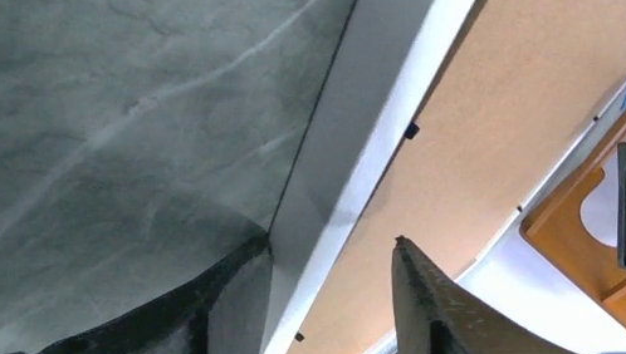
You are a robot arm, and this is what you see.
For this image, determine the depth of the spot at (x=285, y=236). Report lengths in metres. about 0.145 m
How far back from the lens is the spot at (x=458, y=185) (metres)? about 0.244 m
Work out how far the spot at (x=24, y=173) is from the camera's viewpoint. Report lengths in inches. about 3.0 in
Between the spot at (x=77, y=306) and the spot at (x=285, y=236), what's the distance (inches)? about 2.1 in
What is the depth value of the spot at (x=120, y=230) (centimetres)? about 10.2 cm
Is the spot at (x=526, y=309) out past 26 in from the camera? yes
